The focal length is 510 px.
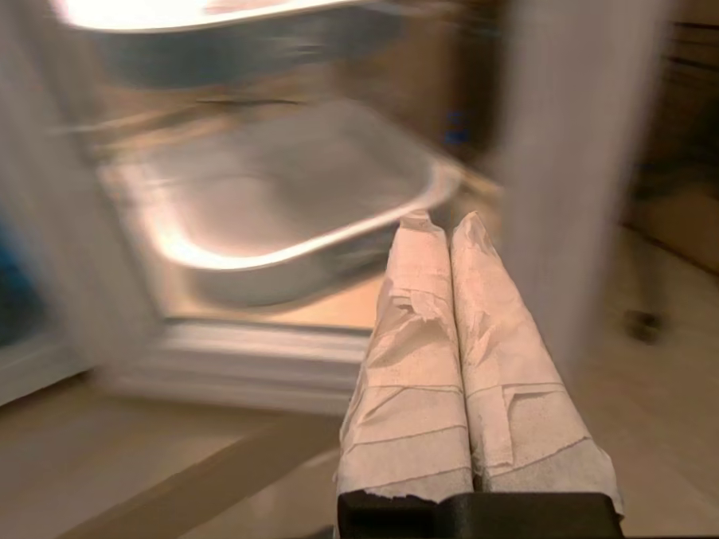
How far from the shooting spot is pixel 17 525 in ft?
1.27

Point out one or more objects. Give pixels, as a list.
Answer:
- blurred white-framed glass door [240,364]

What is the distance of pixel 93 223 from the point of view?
35.6 centimetres

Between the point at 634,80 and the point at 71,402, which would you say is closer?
the point at 634,80

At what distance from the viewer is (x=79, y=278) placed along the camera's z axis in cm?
38.3

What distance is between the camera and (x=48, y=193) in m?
0.34

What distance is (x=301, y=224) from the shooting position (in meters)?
0.67

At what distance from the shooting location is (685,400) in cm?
147.2

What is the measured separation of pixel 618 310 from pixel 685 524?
0.75 metres

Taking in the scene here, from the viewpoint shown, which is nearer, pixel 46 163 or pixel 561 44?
pixel 561 44

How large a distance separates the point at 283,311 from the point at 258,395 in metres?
0.15

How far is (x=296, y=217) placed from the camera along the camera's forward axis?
2.207 feet

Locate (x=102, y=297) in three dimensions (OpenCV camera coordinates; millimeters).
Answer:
(-185, 20, 388)

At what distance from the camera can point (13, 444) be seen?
44.0 cm

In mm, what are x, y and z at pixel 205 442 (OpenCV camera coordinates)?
(-127, 143, 435)

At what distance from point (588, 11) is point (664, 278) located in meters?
1.95

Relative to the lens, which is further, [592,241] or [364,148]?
[364,148]

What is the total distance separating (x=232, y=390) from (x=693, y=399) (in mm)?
1563
